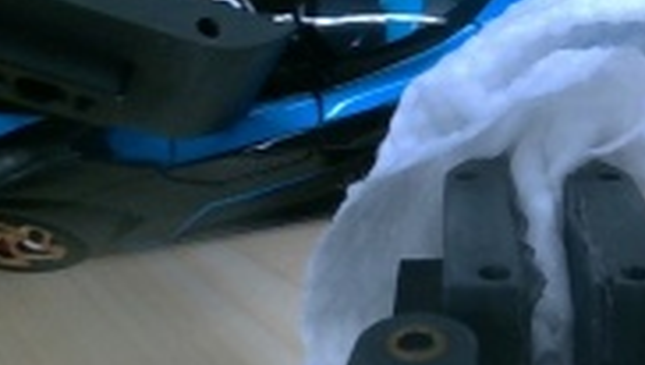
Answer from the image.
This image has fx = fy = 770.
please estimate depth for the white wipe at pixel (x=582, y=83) Roughly 7.7cm
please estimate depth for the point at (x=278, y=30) Roughly 10.3cm
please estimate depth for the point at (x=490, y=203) Roughly 7.4cm
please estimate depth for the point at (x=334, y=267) Roughly 9.3cm
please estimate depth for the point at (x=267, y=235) Roughly 13.6cm
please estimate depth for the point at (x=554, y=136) Roughly 7.9cm
